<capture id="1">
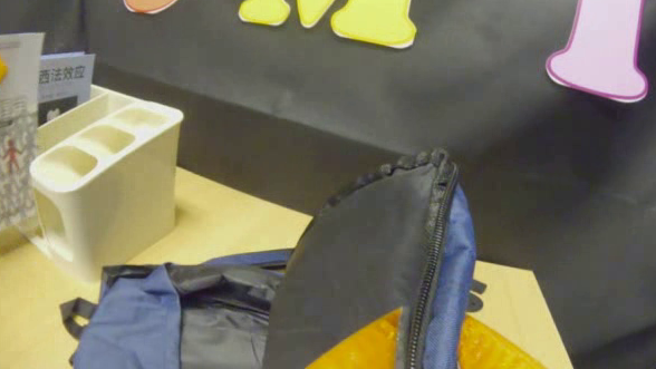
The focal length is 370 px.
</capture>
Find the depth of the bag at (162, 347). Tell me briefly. Maybe 0.32 meters.
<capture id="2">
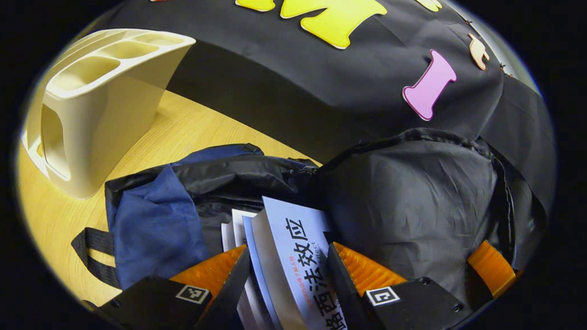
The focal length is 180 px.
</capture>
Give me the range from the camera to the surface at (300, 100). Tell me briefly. Looks like 0.44 meters.
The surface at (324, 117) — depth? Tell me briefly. 0.47 meters or so.
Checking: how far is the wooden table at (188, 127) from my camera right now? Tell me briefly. I'd say 0.31 meters.
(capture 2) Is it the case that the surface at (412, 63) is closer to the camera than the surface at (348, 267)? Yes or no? No.
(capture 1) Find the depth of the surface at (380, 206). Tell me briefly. Maybe 0.17 meters.
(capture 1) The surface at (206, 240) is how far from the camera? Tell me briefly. Around 0.56 meters.
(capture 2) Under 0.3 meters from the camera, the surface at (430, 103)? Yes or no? No.
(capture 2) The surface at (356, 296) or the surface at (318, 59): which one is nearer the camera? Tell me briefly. The surface at (356, 296), I think.
